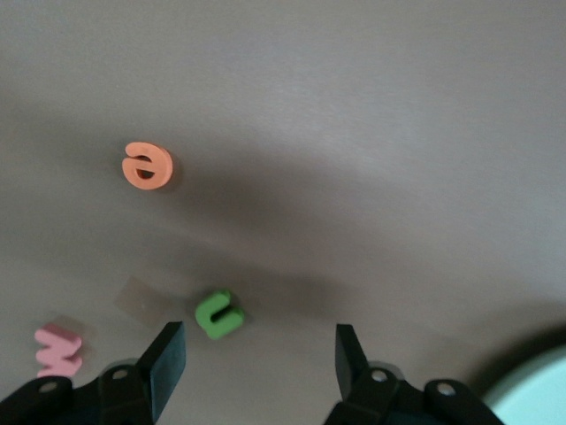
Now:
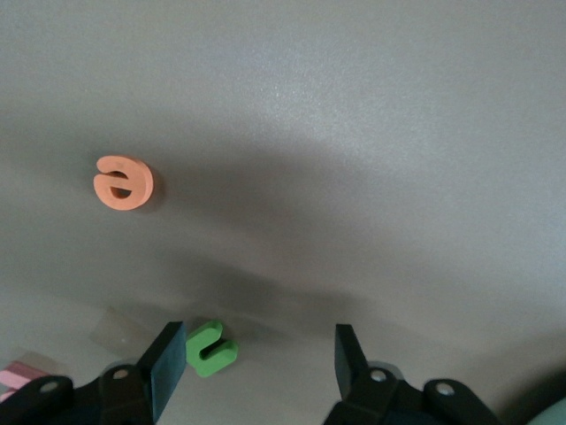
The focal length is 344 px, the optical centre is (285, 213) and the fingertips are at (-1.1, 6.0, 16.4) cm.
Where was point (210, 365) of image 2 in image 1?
[219, 328]
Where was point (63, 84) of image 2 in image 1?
[97, 81]
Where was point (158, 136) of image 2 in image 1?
[178, 126]
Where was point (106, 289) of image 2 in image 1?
[129, 259]
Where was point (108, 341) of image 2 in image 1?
[129, 306]
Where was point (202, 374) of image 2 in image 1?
[213, 337]
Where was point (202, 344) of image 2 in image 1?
[213, 309]
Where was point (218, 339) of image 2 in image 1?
[227, 306]
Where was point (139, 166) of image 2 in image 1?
[161, 151]
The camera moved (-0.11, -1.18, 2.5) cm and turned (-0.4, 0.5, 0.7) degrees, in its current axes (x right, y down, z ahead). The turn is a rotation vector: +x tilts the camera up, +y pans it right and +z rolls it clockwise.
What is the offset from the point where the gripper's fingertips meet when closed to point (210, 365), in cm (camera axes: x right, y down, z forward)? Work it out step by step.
Same point in image 1: (219, 328)
Lens distortion: small
Without the rotation = (219, 328) rotated by (0.4, -0.5, -0.7) degrees = (217, 326)
Shift in y = 326 - 365 = -39 px
Pixels from centre = 326 - 213 = 113 px
Depth = (focal length * move down - pixels from centre * move ahead) / shift = (344 * (-1.18) - 113 * 2.5) / (-39) = (-405.92 - 282.5) / (-39) = -688.42 / (-39) = 17.7 cm
Right of the camera = (x - centre x) * depth / focal length = (210 - 285) * 17.7 / 344 = -3.9 cm
Down from the camera = (y - centre y) * depth / focal length = (365 - 213) * 17.7 / 344 = 7.8 cm
From the fingertips = (right, down, depth) - fingertips = (-3.9, 7.8, 17.7) - (-1.1, 6.0, 16.4) = (-2.8, 1.8, 1.3) cm
Would closing now pinch that exact spot? no
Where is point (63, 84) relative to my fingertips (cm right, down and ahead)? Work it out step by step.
Same point in image 1: (97, 81)
Lens distortion: small
Without the rotation = (97, 81) rotated by (0.4, -0.5, -0.7) degrees = (91, 80)
Shift in x = 91 - 63 = 28 px
Pixels from centre = 91 - 285 = -194 px
Depth = (focal length * move right - pixels from centre * move ahead) / shift = (344 * (-0.11) - (-194) * 2.5) / 28 = (-37.84 - (-485)) / 28 = 447.16 / 28 = 16.0 cm
Right of the camera: about -10.5 cm
Down from the camera: about -6.1 cm
From the fingertips = (right, down, depth) - fingertips = (-10.5, -6.1, 16.0) - (-1.1, 6.0, 16.4) = (-9.4, -12.1, -0.4) cm
Would closing now pinch that exact spot? no
